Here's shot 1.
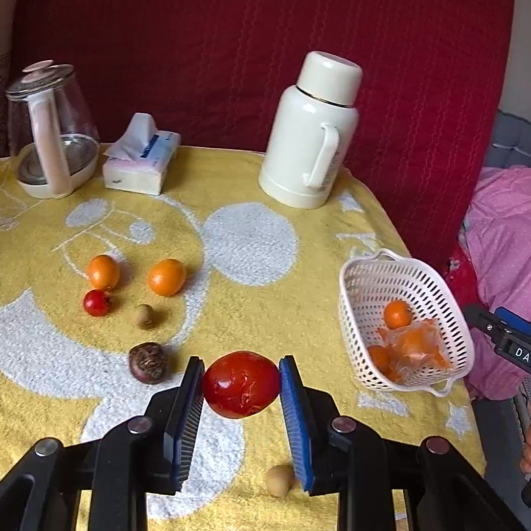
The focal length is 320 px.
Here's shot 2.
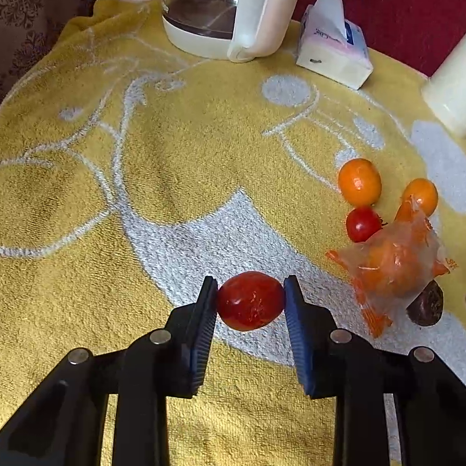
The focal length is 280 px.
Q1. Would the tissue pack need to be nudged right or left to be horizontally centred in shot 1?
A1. right

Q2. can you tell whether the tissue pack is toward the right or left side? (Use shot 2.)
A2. right

